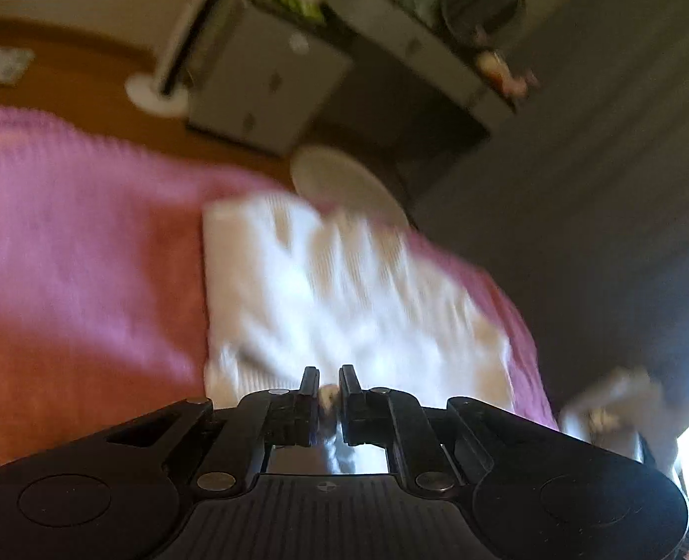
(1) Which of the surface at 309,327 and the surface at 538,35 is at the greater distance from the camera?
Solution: the surface at 538,35
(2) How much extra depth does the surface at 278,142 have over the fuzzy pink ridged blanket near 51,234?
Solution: around 42.8 in
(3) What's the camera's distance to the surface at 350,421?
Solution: around 3.9 in
